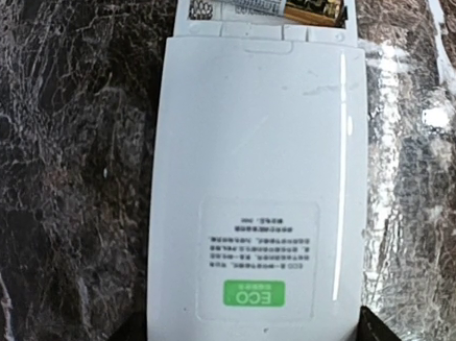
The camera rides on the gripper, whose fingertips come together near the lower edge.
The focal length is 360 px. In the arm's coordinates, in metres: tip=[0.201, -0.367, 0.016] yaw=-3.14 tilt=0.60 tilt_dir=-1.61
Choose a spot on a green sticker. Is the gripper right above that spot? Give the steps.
Green sticker: at (242, 293)
Where the gripper would land: (252, 328)
Error right in the image ~ -0.003 m
Error up in the image ~ 0.014 m
Image right, in the arm's axes = (cos(yaw), sin(yaw)) = (cos(-3.14), sin(-3.14)) = (-1.000, -0.002)
Image up, in the arm's axes = (-sin(yaw), cos(yaw)) = (0.002, -1.000)
Move = error right * image right + error up * image up = -0.003 * (-1.000, -0.002) + 0.014 * (0.002, -1.000) = (0.003, -0.014) m
New position = tip + move = (0.201, -0.367) + (0.003, -0.014) = (0.204, -0.381) m
Length of the move = sqrt(0.003**2 + (-0.014)**2) = 0.014 m
Lined up (within 0.02 m)? 0.014 < 0.02, so yes
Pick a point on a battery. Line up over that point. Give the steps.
Battery: at (307, 6)
Where the gripper would land: (252, 328)
Error right in the image ~ 0.017 m
Error up in the image ~ 0.090 m
Image right, in the arm's axes = (cos(yaw), sin(yaw)) = (cos(-3.14), sin(-3.14)) = (-1.000, -0.002)
Image up, in the arm's axes = (-sin(yaw), cos(yaw)) = (0.002, -1.000)
Move = error right * image right + error up * image up = 0.017 * (-1.000, -0.002) + 0.090 * (0.002, -1.000) = (-0.017, -0.090) m
New position = tip + move = (0.201, -0.367) + (-0.017, -0.090) = (0.184, -0.457) m
Length of the move = sqrt((-0.017)**2 + (-0.090)**2) = 0.092 m
Already lined up (within 0.02 m)? 0.092 >= 0.02, so no
